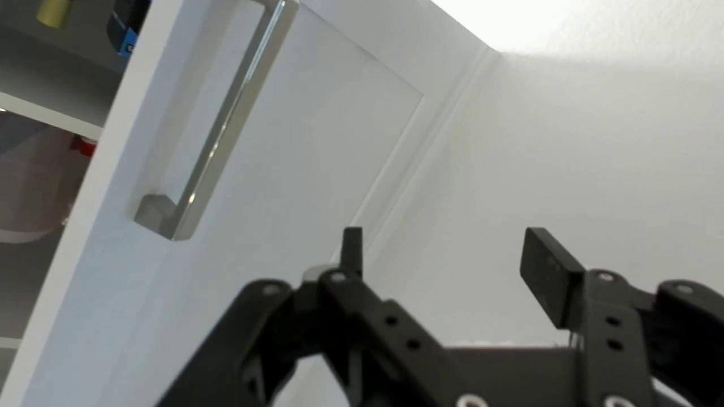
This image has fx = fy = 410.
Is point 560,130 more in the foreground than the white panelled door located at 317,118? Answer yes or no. Yes
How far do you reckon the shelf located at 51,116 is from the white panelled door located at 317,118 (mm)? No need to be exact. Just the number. 268
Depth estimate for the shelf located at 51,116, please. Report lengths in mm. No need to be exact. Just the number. 409
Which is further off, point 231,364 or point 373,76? point 373,76
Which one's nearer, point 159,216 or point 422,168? point 159,216
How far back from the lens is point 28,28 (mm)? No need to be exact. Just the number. 559
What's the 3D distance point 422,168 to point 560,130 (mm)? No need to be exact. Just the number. 189
